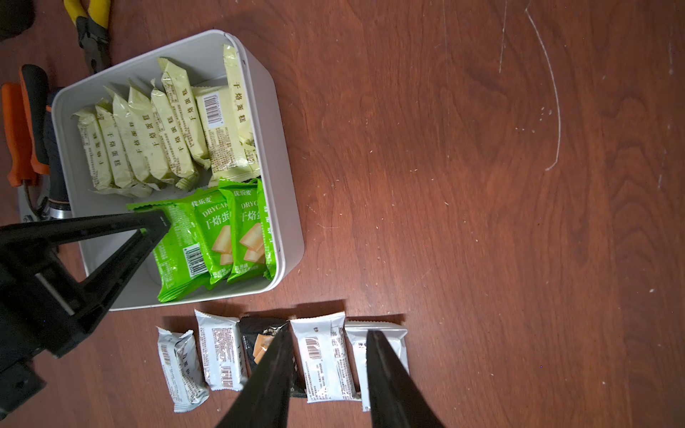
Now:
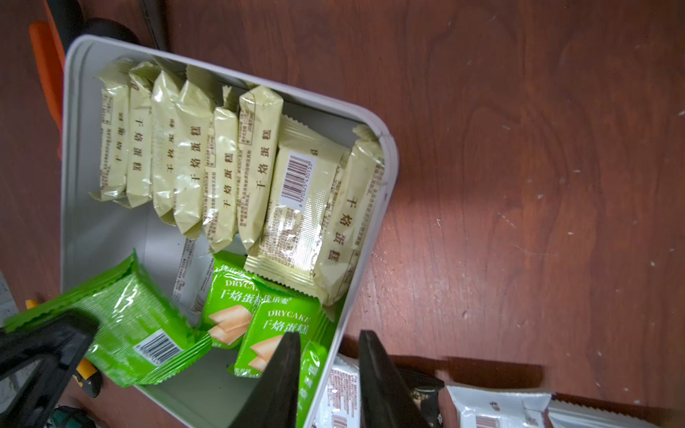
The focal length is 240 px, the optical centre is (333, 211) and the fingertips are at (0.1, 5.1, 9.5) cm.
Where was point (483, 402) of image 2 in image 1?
[310, 328]
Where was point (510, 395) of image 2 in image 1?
[324, 320]
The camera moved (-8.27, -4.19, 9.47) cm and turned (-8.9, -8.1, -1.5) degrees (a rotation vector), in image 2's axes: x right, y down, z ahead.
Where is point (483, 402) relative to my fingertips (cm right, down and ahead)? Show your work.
Match in image 1: (310, 328)
Lens distortion: small
With the camera's turn undone = (310, 328) rotated by (8.9, 8.1, 1.5) degrees = (342, 284)
Shift in x = 342 − 483 = -141 px
Pixels from centre = 342 − 333 = 9 px
Depth = (focal length × move right − pixels from centre × move ahead) / shift = (240 × (-8.27) − 9 × 9.47) / (-141) = (-1984.8 − 85.23) / (-141) = -2070.03 / (-141) = 14.7 cm
Right of the camera ≈ 9.2 cm
Down from the camera ≈ 10.9 cm
From the fingertips = (right, down, depth) − fingertips = (9.2, 10.9, 14.7) − (0.1, 5.1, 9.5) = (9.1, 5.8, 5.2) cm
Between the fingers? no
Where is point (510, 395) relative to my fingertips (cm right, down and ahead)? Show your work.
Match in image 1: (324, 320)
Lens distortion: small
With the camera's turn undone = (324, 320) rotated by (8.9, 8.1, 1.5) degrees = (355, 278)
Shift in x = 355 − 510 = -155 px
Pixels from centre = 355 − 333 = 22 px
Depth = (focal length × move right − pixels from centre × move ahead) / shift = (240 × (-8.27) − 22 × 9.47) / (-155) = (-1984.8 − 208.34) / (-155) = -2193.14 / (-155) = 14.1 cm
Right of the camera ≈ 10.4 cm
Down from the camera ≈ 10.1 cm
From the fingertips = (right, down, depth) − fingertips = (10.4, 10.1, 14.1) − (0.1, 5.1, 9.5) = (10.3, 5.0, 4.6) cm
Between the fingers? no
